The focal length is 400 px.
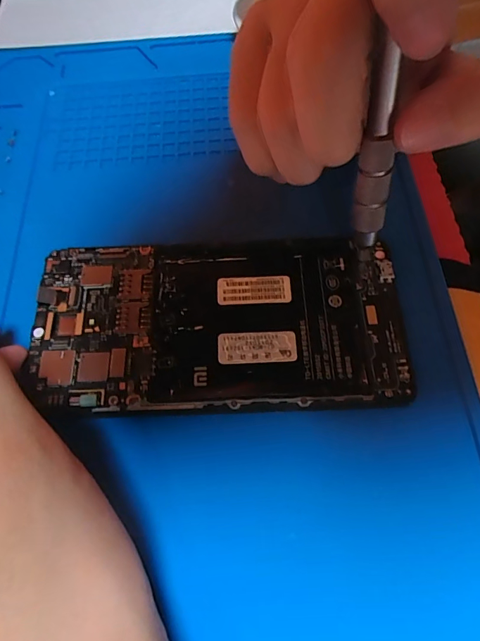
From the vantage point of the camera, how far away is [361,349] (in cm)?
15.6

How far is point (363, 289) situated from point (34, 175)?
17.2cm

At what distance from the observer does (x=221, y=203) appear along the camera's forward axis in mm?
191

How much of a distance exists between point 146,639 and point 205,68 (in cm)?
25.8

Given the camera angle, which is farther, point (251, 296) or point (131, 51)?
point (131, 51)

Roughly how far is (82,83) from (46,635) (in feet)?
0.832

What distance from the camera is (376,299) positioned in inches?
6.47

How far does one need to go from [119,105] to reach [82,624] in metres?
0.233

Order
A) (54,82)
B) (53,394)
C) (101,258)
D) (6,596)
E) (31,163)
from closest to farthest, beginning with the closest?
(6,596)
(53,394)
(101,258)
(31,163)
(54,82)

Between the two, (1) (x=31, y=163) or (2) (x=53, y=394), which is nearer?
(2) (x=53, y=394)

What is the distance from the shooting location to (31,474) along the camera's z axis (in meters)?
0.097

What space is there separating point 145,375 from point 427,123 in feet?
0.399

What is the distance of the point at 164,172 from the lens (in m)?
0.203

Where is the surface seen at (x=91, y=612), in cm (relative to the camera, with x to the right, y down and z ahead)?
(-3.4, 6.6, 9.1)

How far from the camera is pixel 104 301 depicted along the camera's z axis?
16.4cm

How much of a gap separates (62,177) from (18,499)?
0.164 metres

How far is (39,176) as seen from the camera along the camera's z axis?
0.205 m

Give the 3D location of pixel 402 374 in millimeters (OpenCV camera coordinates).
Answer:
(61, 20, 151)

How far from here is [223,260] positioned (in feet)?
0.572

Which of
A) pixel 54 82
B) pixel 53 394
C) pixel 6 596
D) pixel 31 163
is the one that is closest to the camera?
pixel 6 596

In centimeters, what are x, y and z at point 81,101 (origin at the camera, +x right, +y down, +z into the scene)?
(-8.9, -12.3, 22.5)

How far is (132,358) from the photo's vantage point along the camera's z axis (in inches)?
6.09

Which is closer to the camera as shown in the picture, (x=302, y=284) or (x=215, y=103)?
(x=302, y=284)
